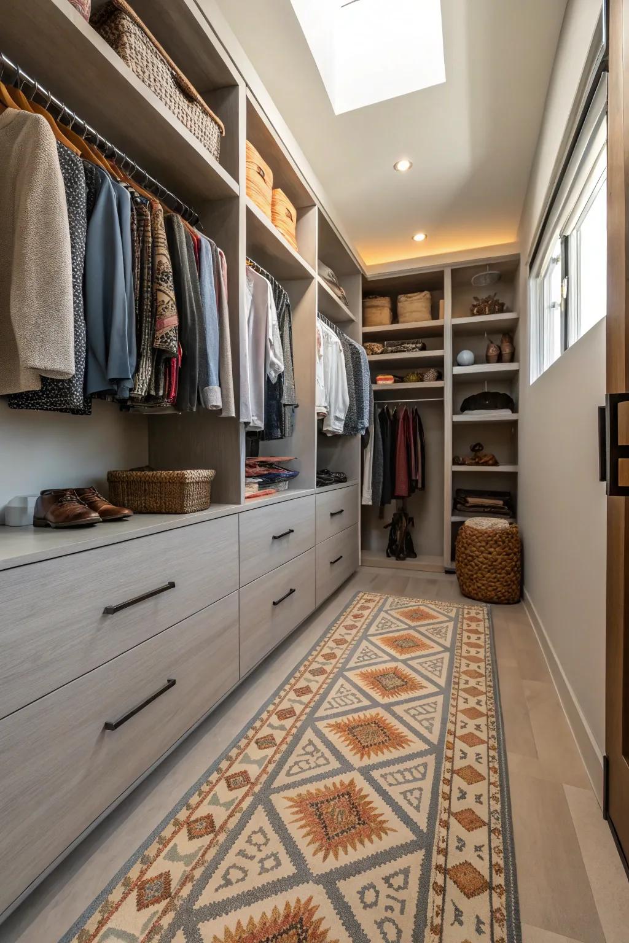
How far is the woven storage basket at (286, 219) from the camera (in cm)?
208.9
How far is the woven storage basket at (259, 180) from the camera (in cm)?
182.3
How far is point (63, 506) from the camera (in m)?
1.081
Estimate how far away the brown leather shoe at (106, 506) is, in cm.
117.8
